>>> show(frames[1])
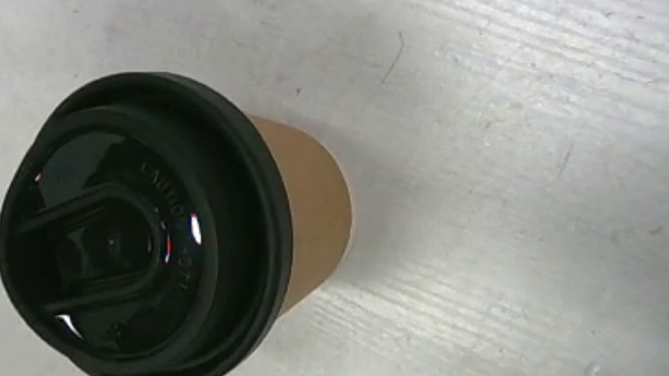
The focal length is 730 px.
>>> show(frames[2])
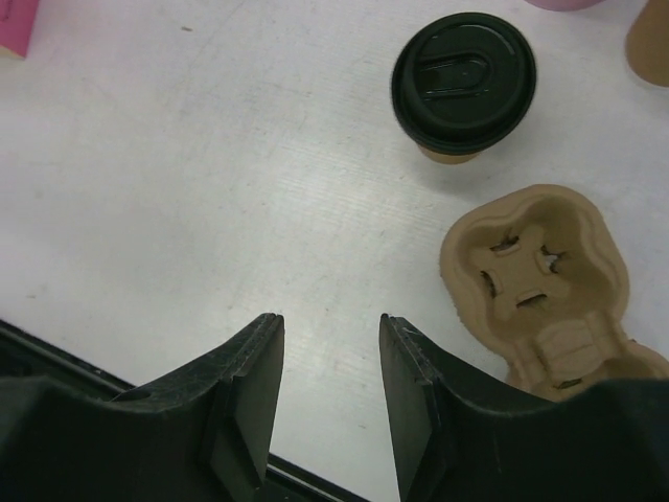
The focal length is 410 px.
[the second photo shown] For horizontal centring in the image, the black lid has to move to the left.
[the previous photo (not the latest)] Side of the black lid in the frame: left.
